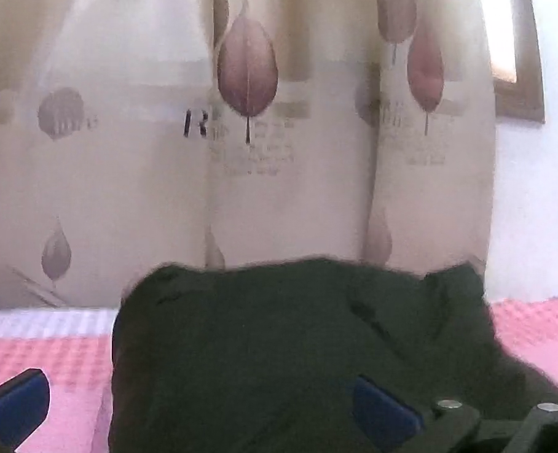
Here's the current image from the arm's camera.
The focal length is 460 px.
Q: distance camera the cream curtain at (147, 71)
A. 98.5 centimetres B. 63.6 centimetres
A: B
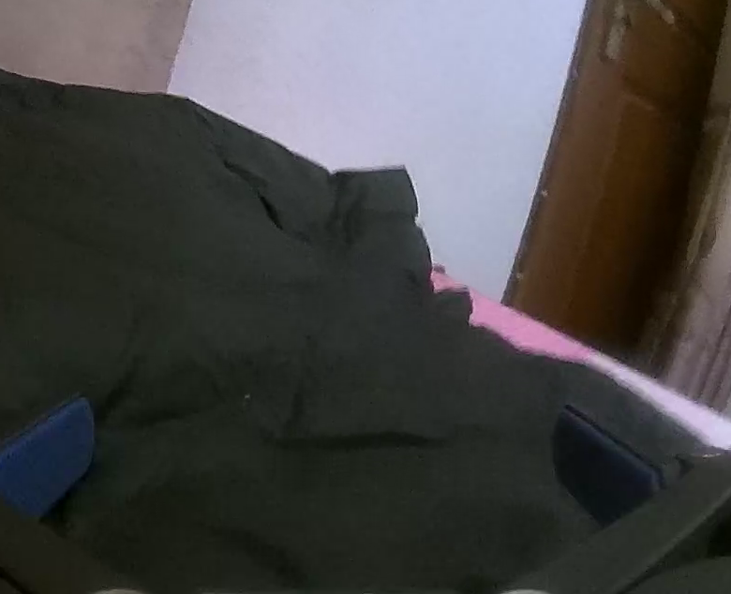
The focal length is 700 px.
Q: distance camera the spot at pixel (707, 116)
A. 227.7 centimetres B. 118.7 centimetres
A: B
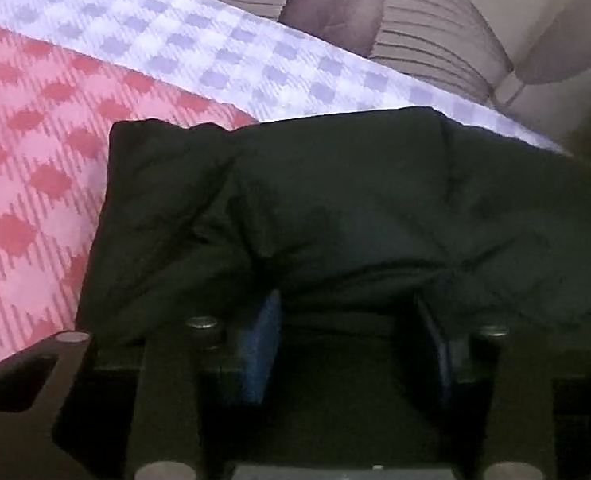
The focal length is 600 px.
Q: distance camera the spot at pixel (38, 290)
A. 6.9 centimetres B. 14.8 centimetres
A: B
